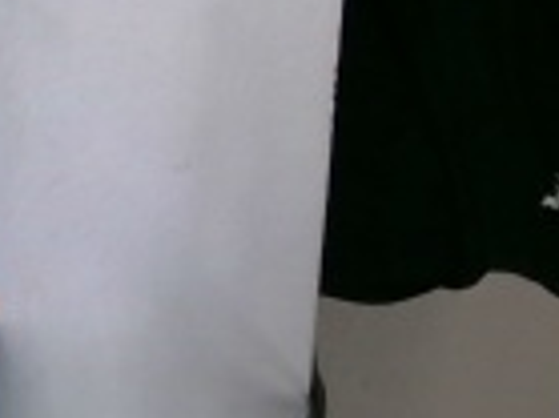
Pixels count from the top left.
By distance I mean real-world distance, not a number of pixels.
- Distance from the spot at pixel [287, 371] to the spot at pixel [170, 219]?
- Around 9.1 centimetres, point to point.
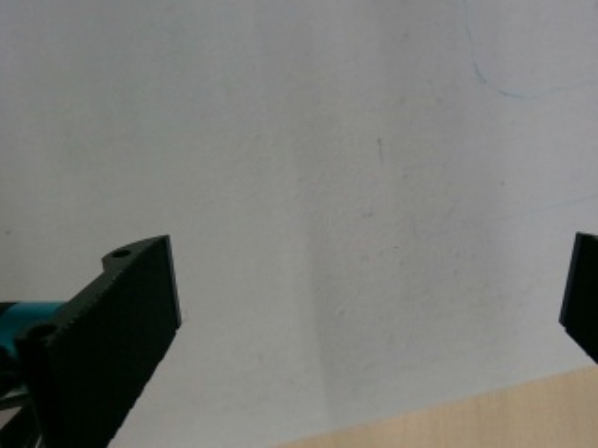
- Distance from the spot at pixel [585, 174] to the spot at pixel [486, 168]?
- Around 6.9 centimetres, point to point.
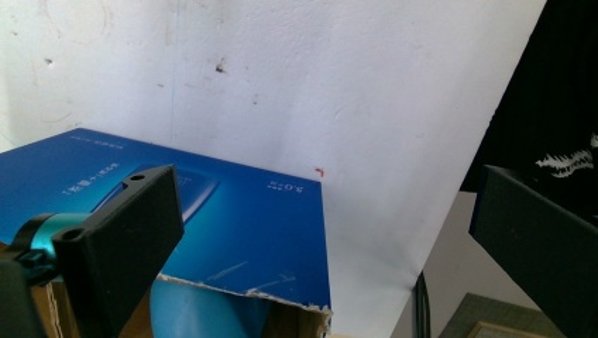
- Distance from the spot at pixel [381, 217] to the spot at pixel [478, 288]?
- Around 111.5 centimetres, point to point.
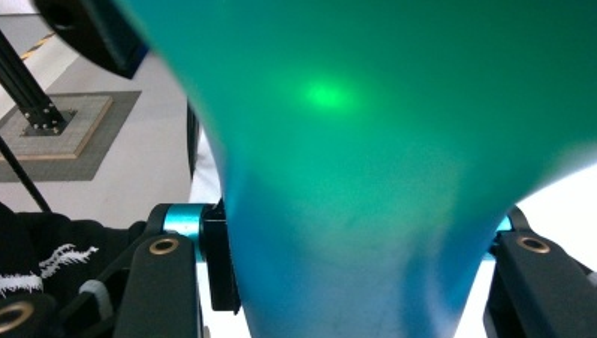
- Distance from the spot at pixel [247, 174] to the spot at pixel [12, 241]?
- Around 37.3 centimetres, point to point.
